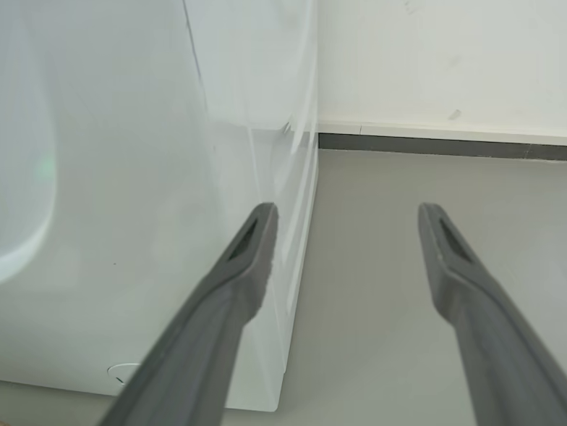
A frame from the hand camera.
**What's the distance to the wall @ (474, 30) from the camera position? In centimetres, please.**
61 cm

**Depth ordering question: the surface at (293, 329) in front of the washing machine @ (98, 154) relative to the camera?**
No

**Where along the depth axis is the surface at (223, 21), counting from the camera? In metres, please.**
0.17 m

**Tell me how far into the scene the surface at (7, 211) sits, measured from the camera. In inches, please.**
11 in

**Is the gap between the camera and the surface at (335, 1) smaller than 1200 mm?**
Yes

